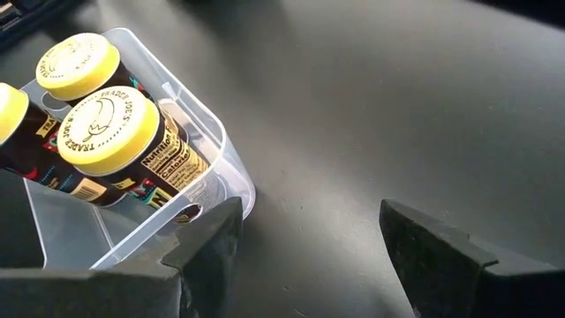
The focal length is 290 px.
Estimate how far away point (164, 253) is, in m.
0.064
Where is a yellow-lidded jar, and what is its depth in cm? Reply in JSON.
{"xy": [120, 138], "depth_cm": 13.7}
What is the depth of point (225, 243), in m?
0.087
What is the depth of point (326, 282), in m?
0.191
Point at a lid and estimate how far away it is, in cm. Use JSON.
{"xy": [110, 124], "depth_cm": 14.1}
